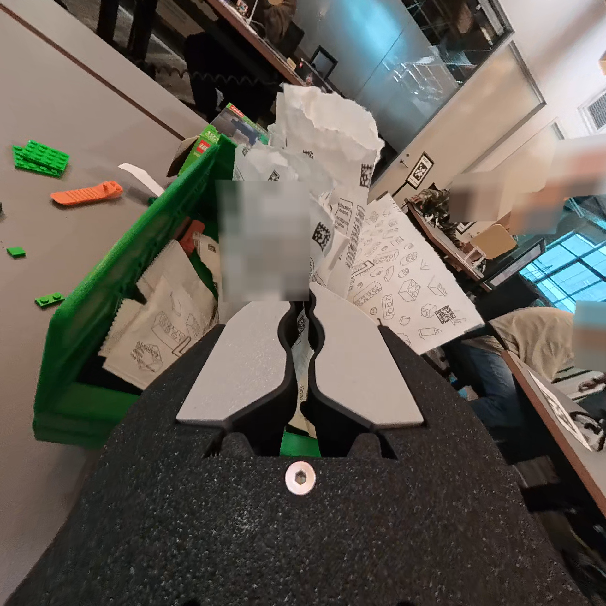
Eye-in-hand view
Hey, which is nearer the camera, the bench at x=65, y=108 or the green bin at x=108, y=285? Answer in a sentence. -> Looking at the bench at x=65, y=108 and the green bin at x=108, y=285, what sits nearer the lens is the green bin.
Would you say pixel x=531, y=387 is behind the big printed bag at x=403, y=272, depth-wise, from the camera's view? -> yes
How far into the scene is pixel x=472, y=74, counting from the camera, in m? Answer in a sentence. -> From the lens, pixel x=472, y=74 is about 2.939 m away.
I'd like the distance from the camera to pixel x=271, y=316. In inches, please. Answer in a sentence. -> The camera sees pixel x=271, y=316 at a depth of 3.9 in.
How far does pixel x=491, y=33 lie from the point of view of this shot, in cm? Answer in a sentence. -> The range from the camera to pixel x=491, y=33 is 278.7 cm.
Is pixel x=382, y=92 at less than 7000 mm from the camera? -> yes
